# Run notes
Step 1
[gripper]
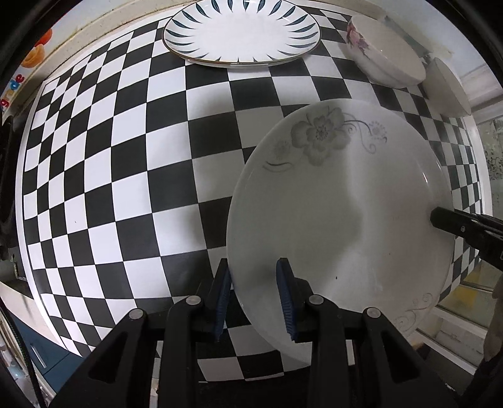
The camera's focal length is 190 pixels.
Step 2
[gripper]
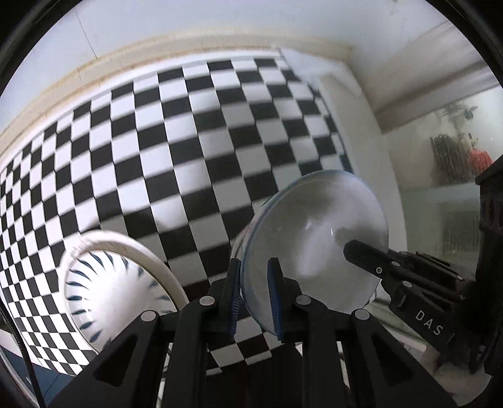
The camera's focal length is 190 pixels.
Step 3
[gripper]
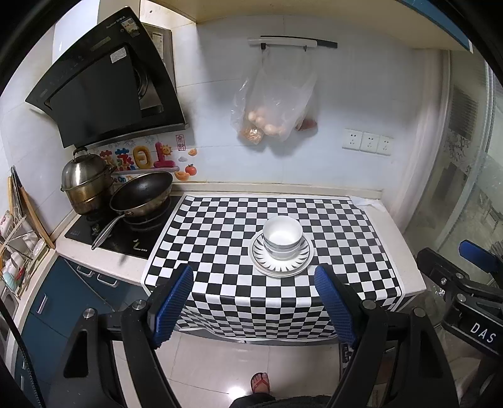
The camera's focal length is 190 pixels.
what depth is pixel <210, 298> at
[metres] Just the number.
0.491

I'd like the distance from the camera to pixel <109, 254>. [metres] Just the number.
0.584

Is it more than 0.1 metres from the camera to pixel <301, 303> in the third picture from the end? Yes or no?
No.

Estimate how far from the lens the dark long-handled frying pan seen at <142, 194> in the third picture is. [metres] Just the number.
0.783

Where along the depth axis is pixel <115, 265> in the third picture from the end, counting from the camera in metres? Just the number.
0.138

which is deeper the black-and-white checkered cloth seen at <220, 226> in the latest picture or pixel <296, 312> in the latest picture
black-and-white checkered cloth seen at <220, 226> in the latest picture

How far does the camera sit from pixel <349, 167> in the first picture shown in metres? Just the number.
0.132

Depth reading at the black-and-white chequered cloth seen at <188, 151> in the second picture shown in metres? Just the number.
0.229

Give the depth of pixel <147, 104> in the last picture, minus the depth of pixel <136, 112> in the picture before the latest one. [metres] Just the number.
0.380

